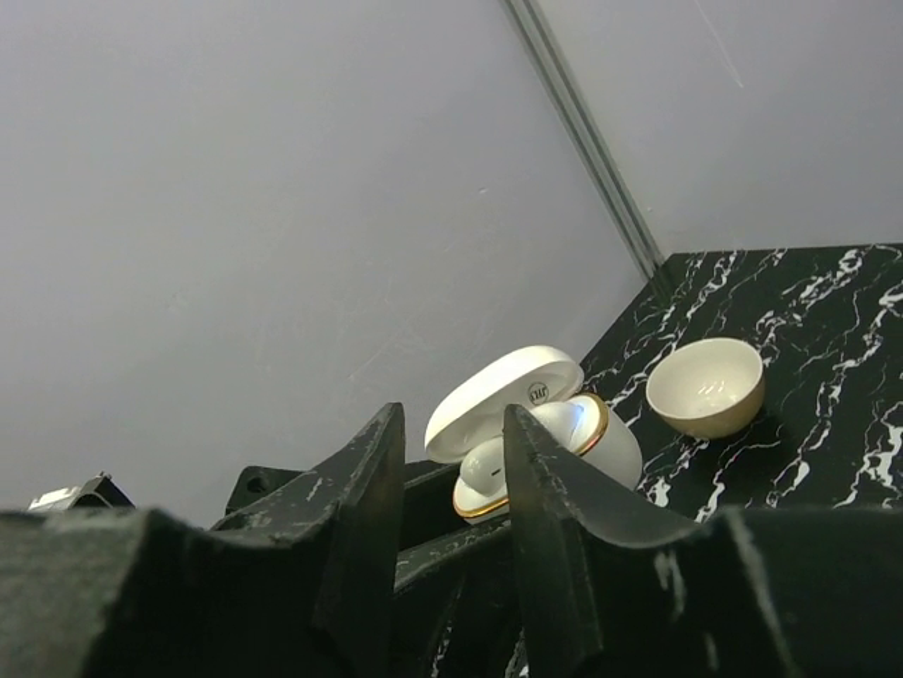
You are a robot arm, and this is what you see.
(1) Please tell me the depth of the bowl near <707, 389> as seen from the camera.
Solution: 58.8 centimeters
(2) Please tell me the depth of the charging case near <538, 377> as seen from the camera.
Solution: 15.2 centimeters
(3) Estimate the true distance between the charging case near <538, 377> and the bowl near <707, 389>.
Solution: 50.1 centimeters
(4) will need to grip the bowl near <707, 389>, how wide is it
Solution: 11.3 centimeters
